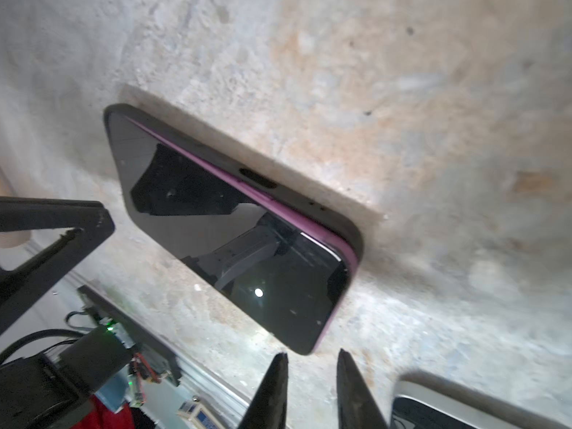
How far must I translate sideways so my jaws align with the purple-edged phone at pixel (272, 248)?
14 mm to the left
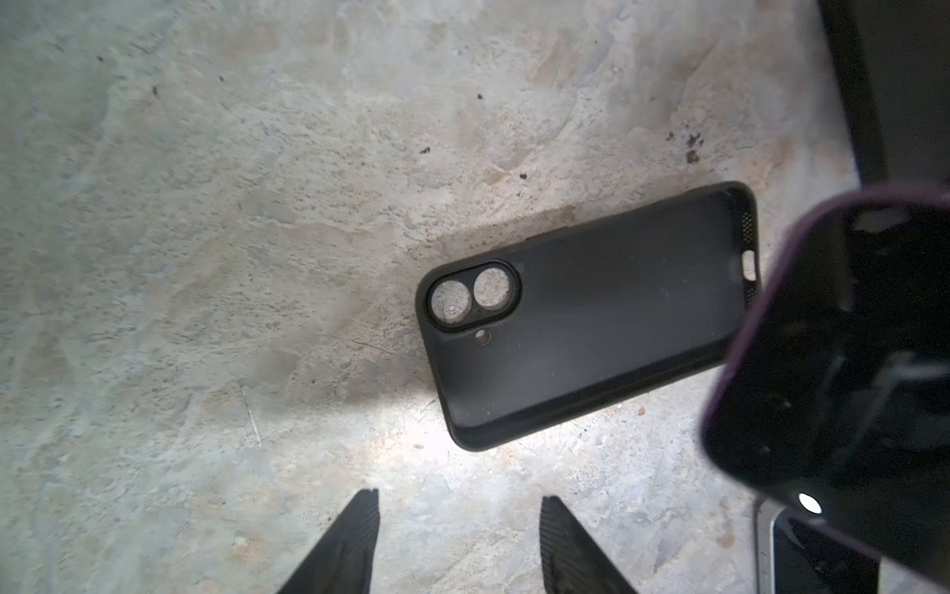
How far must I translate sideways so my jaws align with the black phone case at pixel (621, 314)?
75 mm to the right
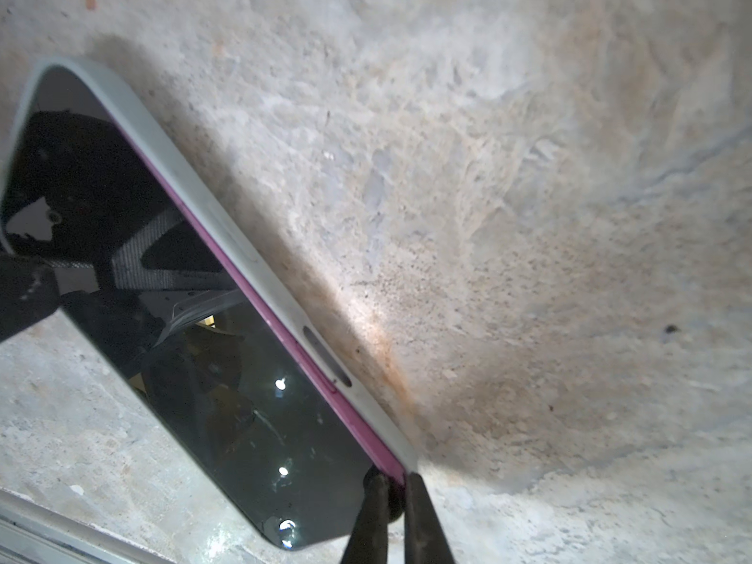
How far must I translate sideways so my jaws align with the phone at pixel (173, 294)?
64 mm to the left
